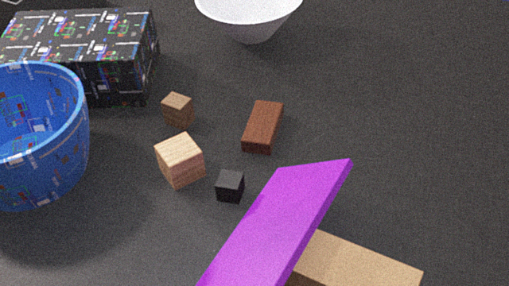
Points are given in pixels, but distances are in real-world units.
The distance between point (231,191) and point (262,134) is 7.8 centimeters.
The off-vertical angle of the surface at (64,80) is 6 deg.
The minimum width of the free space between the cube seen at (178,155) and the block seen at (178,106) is 3.8 centimeters.
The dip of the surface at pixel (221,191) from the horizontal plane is 90 deg.
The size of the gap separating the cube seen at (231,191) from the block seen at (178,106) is 8.9 centimeters.
